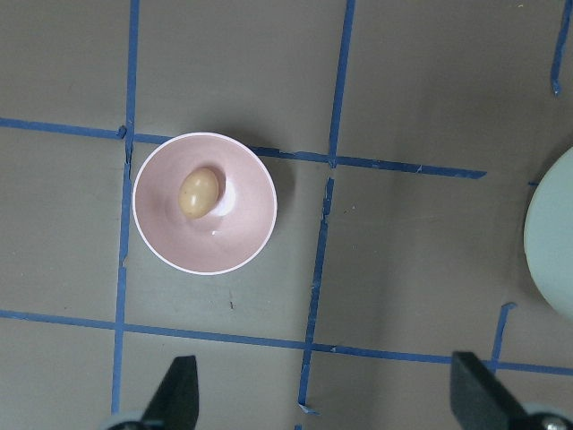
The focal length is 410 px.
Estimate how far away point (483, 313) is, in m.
0.522
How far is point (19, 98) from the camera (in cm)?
48.0
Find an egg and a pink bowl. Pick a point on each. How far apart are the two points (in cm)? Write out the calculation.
Egg: at (200, 187), depth ≈ 46.6 cm
Pink bowl: at (216, 244), depth ≈ 48.8 cm
Gap in the image plane ≈ 6.7 cm
Depth gap = 48.8 - 46.6 = 2.2 cm
Straight-line distance = √(gap in the image plane² + depth gap²) = √(6.7² + 2.2²) = 7.1 cm
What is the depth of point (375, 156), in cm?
49.1
